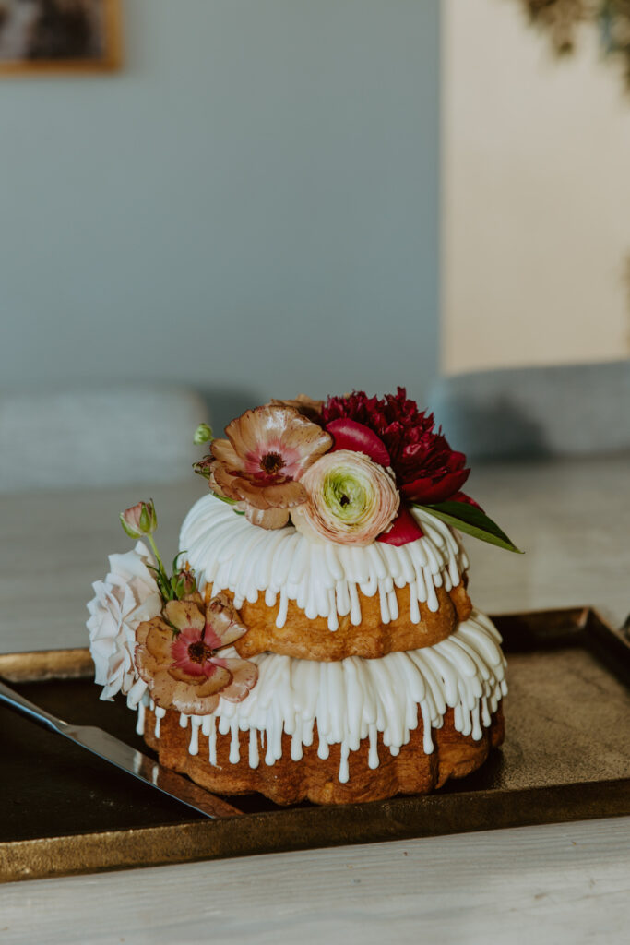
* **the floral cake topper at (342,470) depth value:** 97.3 cm.
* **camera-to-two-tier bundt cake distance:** 99.2 cm.
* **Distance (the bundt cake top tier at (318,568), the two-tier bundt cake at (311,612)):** 2.8 cm.
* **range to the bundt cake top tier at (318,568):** 99.0 cm.
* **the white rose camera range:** 102.6 cm.
